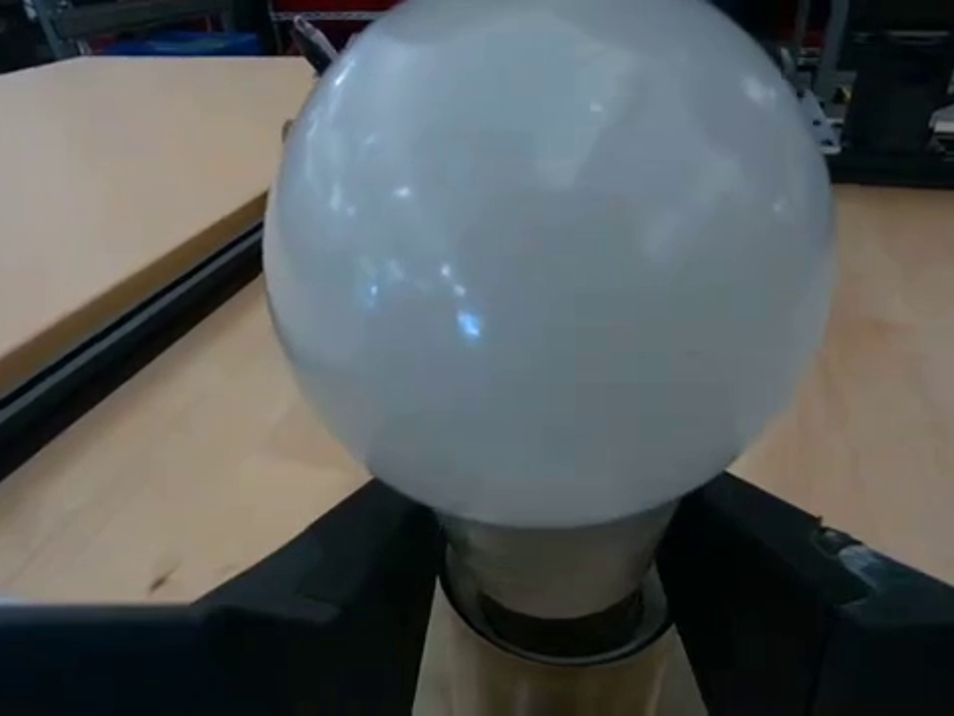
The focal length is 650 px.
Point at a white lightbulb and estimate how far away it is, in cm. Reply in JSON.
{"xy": [547, 245], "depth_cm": 5.4}
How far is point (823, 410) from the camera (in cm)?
25.2
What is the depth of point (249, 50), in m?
3.056
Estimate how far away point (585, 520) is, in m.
0.064
